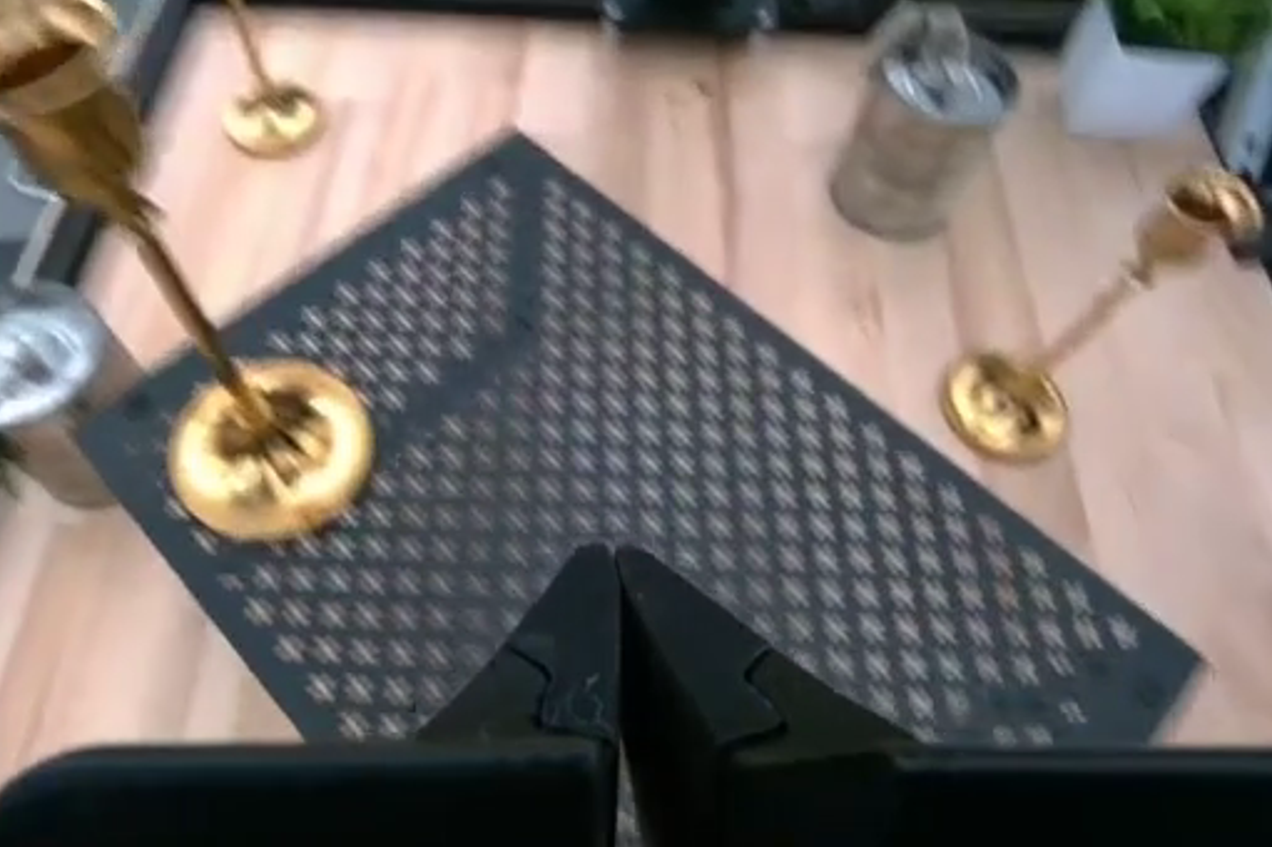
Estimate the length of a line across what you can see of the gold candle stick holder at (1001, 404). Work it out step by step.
True size ≈ 16.5 cm
Edges: (965, 440), (1253, 199)
Size in pixels = √((1253 − 965)² + (440 − 199)²) = 376 px
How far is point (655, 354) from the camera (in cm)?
29.9
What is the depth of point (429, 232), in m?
0.32
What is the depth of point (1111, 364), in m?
0.46
